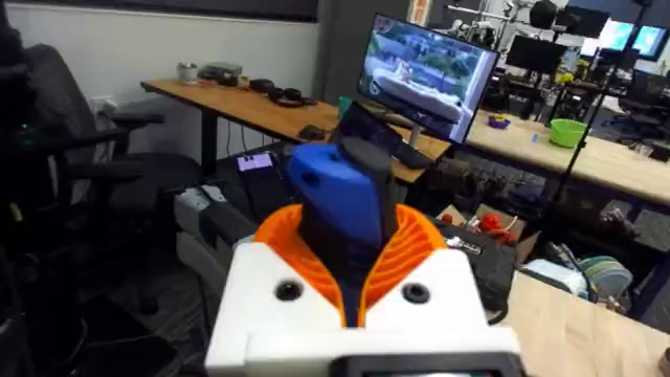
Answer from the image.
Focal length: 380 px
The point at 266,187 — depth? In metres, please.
1.085 metres
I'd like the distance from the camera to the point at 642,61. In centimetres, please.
693.9 centimetres
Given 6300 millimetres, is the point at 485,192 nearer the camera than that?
Yes
